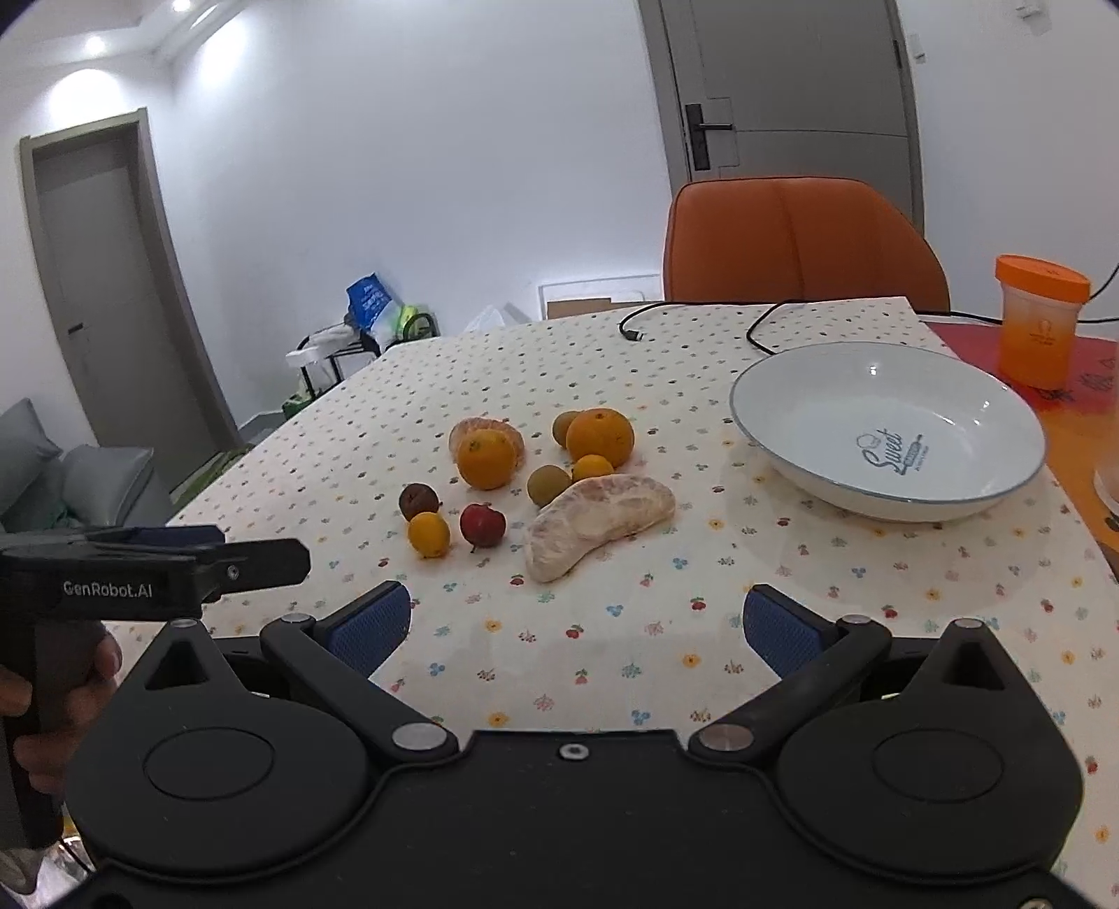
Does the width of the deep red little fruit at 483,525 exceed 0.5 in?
yes
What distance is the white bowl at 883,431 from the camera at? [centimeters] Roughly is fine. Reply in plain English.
Relative to the camera, the white bowl at 883,431 sits at a depth of 31 cm.
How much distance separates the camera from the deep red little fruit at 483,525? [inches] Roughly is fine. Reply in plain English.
The deep red little fruit at 483,525 appears at a camera distance of 11 in.
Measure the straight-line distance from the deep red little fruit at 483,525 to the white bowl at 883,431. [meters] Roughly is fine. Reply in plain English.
As the crow flies, the deep red little fruit at 483,525 to the white bowl at 883,431 is 0.27 m.
